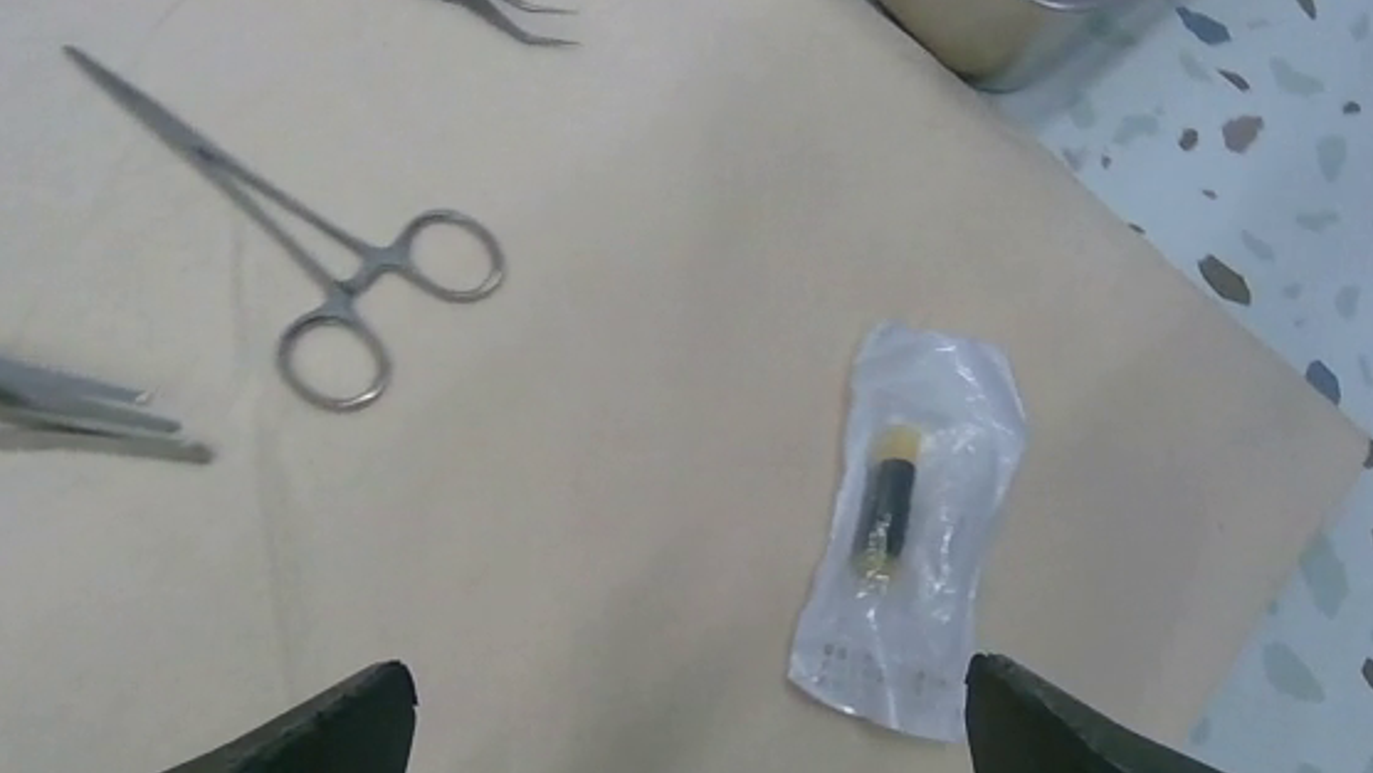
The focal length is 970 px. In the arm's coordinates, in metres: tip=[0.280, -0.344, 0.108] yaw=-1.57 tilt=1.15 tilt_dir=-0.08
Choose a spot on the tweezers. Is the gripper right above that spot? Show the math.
Tweezers: pixel (50, 401)
Spot straight below the gripper: (643, 725)
Offset right in the picture ≈ -0.143 m
Offset up in the picture ≈ 0.071 m
Picture right, in the arm's axes = (cos(yaw), sin(yaw)) = (cos(-1.57), sin(-1.57)) = (0.001, -1.000)
Picture up, in the arm's axes = (-sin(yaw), cos(yaw)) = (1.000, 0.001)
Move = offset right * picture right + offset up * picture up = -0.143 * (0.001, -1.000) + 0.071 * (1.000, 0.001) = (0.071, 0.143) m
Goal = tip + move = (0.280, -0.344) + (0.071, 0.143) = (0.351, -0.201) m
Length of the move = sqrt(0.071^2 + 0.143^2) = 0.160 m
Lined up (within 0.02 m)? 0.160 >= 0.02, so no
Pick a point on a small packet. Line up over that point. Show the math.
Small packet: pixel (934, 433)
Spot straight below the gripper: (643, 725)
Offset right in the picture ≈ 0.078 m
Offset up in the picture ≈ 0.081 m
Picture right, in the arm's axes = (cos(yaw), sin(yaw)) = (cos(-1.57), sin(-1.57)) = (0.001, -1.000)
Picture up, in the arm's axes = (-sin(yaw), cos(yaw)) = (1.000, 0.001)
Move = offset right * picture right + offset up * picture up = 0.078 * (0.001, -1.000) + 0.081 * (1.000, 0.001) = (0.081, -0.078) m
Goal = tip + move = (0.280, -0.344) + (0.081, -0.078) = (0.361, -0.422) m
Length of the move = sqrt(0.081^2 + (-0.078)^2) = 0.112 m
Already lined up (within 0.02 m)? 0.112 >= 0.02, so no
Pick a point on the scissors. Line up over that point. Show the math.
Scissors: pixel (238, 183)
Spot straight below the gripper: (643, 725)
Offset right in the picture ≈ -0.111 m
Offset up in the picture ≈ 0.136 m
Picture right, in the arm's axes = (cos(yaw), sin(yaw)) = (cos(-1.57), sin(-1.57)) = (0.001, -1.000)
Picture up, in the arm's axes = (-sin(yaw), cos(yaw)) = (1.000, 0.001)
Move = offset right * picture right + offset up * picture up = -0.111 * (0.001, -1.000) + 0.136 * (1.000, 0.001) = (0.136, 0.111) m
Goal = tip + move = (0.280, -0.344) + (0.136, 0.111) = (0.416, -0.233) m
Length of the move = sqrt(0.136^2 + 0.111^2) = 0.176 m
Already lined up (within 0.02 m)? 0.176 >= 0.02, so no
